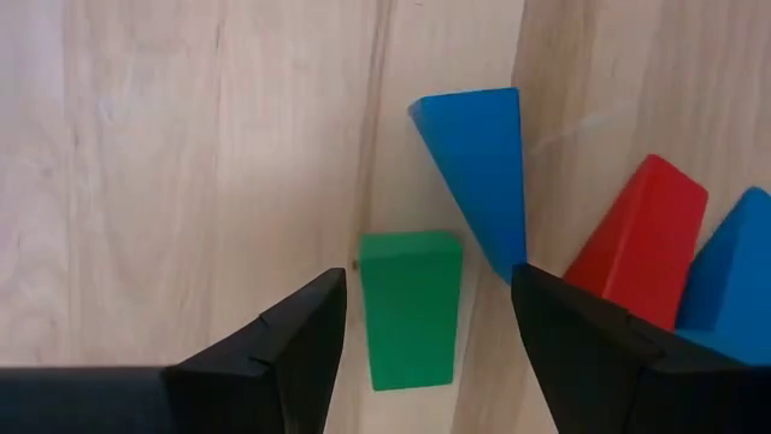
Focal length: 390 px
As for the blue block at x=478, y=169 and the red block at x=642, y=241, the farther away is the red block.
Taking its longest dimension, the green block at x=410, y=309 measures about 5.5 cm.
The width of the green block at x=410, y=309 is 3.0 cm.
